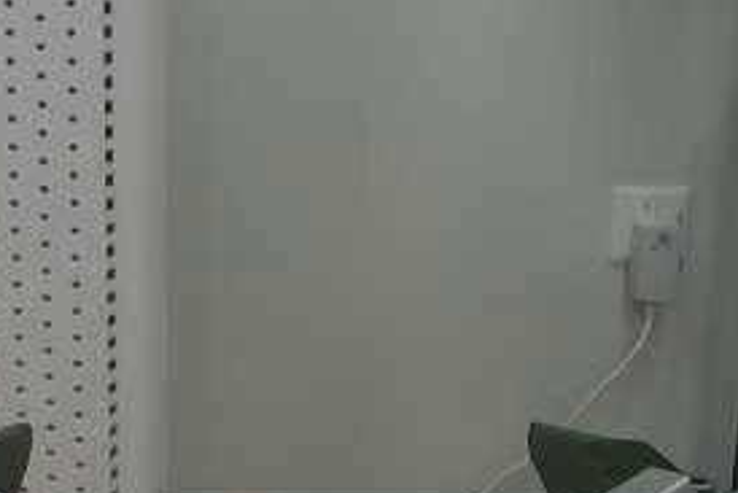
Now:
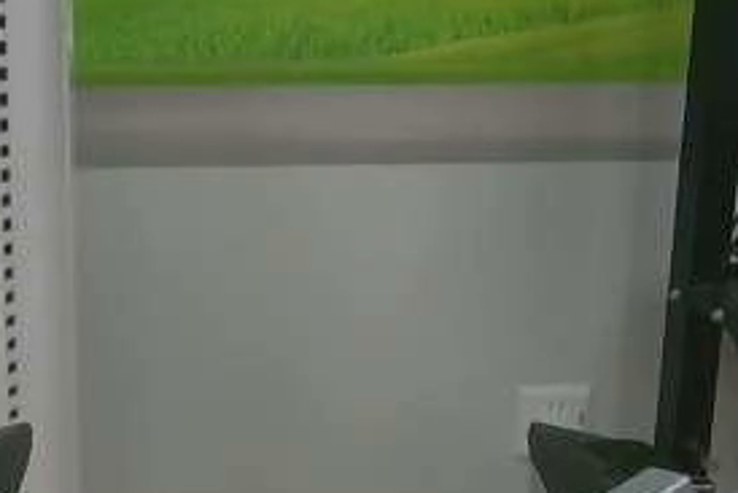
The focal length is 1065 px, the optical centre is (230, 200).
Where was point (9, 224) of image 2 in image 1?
out of view
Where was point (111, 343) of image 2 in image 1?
[193, 130]
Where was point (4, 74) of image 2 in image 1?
out of view
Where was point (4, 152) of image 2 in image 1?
out of view
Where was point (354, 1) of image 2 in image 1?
out of view
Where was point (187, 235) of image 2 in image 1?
[271, 17]
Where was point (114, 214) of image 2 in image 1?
out of view
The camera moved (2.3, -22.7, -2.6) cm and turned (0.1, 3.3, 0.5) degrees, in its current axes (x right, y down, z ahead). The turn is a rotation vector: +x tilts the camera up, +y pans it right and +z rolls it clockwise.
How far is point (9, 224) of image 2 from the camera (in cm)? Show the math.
Same point in image 1: out of view, so can't triangulate
Estimated depth ≈ 59.5 cm
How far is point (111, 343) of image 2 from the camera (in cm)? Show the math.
Same point in image 1: (193, 130)
Lens distortion: small
With the camera's turn undone = (193, 130) rotated by (-0.1, -3.3, -0.5) degrees = (131, 132)
Disparity in y = 132 - 343 = -211 px
Pixels from centre = 132 - 200 = -68 px
Depth = (focal length · move down - pixels from centre · move ahead) / disparity = (1065 · (-22.7) - (-68) · (-2.6)) / (-211) = (-24175.5 - 176.8) / (-211) = -24352.3 / (-211) = 115.4 cm
